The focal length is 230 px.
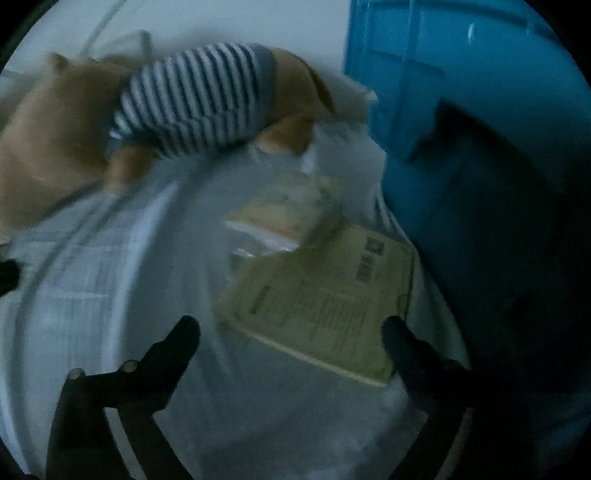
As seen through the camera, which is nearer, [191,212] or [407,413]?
[407,413]

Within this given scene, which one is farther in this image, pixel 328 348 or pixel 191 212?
pixel 191 212

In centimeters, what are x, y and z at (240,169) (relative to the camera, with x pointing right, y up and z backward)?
(-4.4, 7.2, -18.9)

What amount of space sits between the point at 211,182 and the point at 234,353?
0.480ft

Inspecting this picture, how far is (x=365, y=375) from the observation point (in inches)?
3.83

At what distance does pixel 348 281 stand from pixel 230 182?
0.130 metres

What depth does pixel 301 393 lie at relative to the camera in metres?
0.106

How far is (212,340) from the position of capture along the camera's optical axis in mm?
126

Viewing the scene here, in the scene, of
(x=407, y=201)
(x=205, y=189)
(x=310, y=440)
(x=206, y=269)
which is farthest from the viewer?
(x=205, y=189)

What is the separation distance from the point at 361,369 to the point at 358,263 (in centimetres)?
6.1

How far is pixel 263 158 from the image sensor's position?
189 mm

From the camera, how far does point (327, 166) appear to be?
165 millimetres

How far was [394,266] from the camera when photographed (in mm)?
126

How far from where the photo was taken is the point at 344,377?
0.110 meters

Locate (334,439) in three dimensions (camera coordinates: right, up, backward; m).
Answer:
(0.023, -0.098, -0.087)

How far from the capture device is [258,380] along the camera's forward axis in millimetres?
111

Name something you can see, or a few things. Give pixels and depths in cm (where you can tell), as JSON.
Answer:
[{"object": "small packet", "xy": [288, 209], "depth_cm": 13.3}, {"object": "blue crate", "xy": [462, 93]}, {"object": "pale yellow booklet", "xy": [326, 298], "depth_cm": 12.3}]
